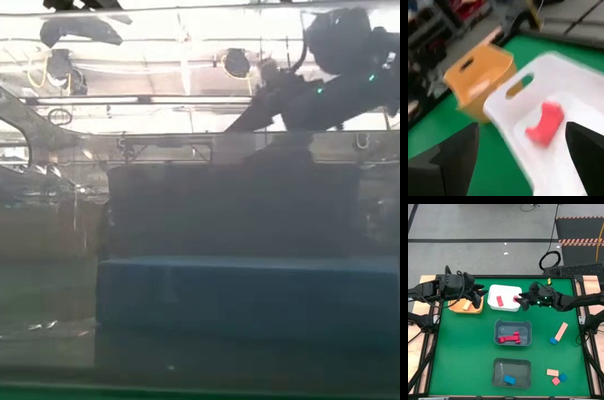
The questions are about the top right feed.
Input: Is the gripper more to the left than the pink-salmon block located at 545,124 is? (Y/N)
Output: Y
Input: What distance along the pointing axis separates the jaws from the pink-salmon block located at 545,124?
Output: 142 mm
